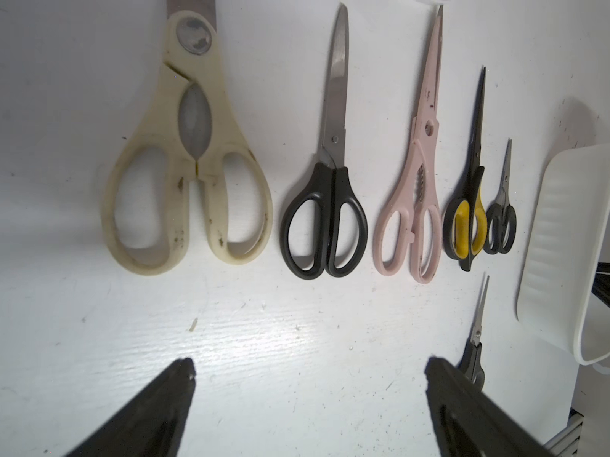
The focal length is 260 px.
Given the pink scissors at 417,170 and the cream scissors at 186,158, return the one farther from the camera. pink scissors
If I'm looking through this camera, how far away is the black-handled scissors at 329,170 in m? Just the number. 0.170
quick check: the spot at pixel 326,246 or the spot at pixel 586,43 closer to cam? spot at pixel 326,246
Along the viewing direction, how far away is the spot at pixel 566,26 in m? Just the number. 0.293
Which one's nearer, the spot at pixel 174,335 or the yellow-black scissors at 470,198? spot at pixel 174,335
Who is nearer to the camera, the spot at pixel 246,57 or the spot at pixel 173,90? spot at pixel 173,90
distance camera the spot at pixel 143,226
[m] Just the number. 0.136
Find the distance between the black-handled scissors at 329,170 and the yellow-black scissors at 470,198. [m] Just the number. 0.159
